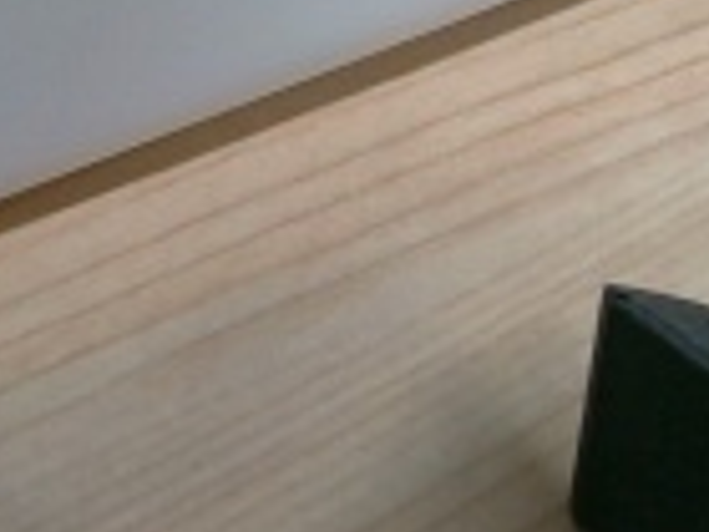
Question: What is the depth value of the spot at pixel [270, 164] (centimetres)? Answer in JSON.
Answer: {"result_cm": 12.7}

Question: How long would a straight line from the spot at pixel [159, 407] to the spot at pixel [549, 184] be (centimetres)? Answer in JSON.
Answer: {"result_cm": 5.2}

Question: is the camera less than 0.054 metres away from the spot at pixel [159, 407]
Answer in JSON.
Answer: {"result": false}

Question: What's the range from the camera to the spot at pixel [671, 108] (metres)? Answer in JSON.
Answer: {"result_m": 0.141}

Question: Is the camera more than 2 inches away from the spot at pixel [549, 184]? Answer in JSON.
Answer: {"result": true}

